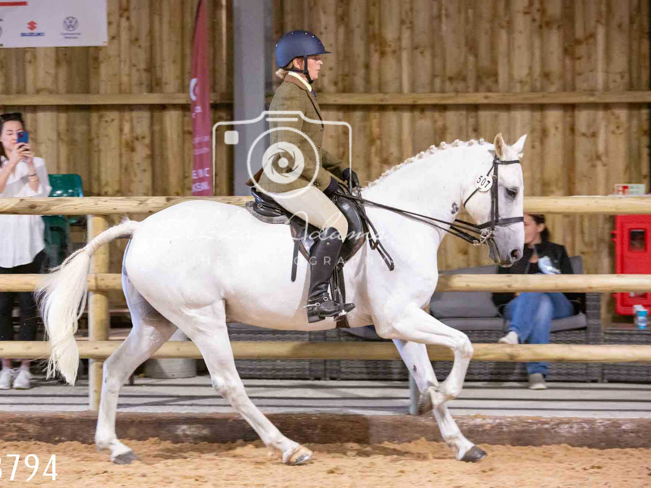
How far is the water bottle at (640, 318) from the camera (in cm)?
1349.2
